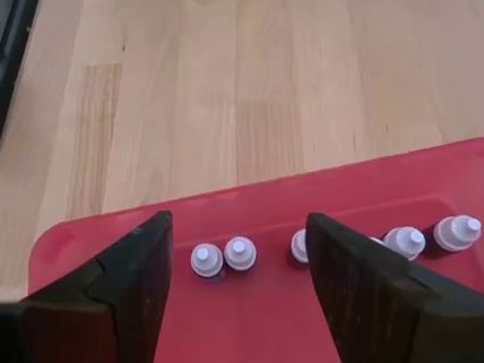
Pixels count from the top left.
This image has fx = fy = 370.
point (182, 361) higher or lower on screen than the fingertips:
Lower
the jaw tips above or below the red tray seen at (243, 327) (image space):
Above
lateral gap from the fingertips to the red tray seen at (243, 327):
0.01 metres to the right
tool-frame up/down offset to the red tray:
0.11 metres down
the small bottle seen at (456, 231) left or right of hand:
Right
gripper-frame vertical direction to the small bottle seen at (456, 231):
Down
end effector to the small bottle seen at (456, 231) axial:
0.07 metres
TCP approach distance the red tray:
0.08 metres
